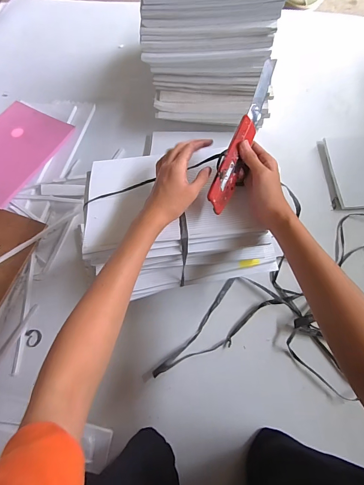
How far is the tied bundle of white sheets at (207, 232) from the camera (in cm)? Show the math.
Opposite edges: (81, 251), (279, 251)
Physical size across the view: about 33.1 cm
Size in pixels = 279 - 81 = 198 px
Focal length: about 300 px
Depth = focal length * physical size / size in pixels = 300 * 33.1 / 198 = 50.2 cm
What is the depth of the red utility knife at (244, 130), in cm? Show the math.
Opposite edges: (276, 61), (211, 205)
Physical size across the view: about 21.5 cm
Size in pixels = sqrt((276 - 211)^2 + (205 - 61)^2) = 158 px
Depth = focal length * physical size / size in pixels = 300 * 21.5 / 158 = 40.8 cm
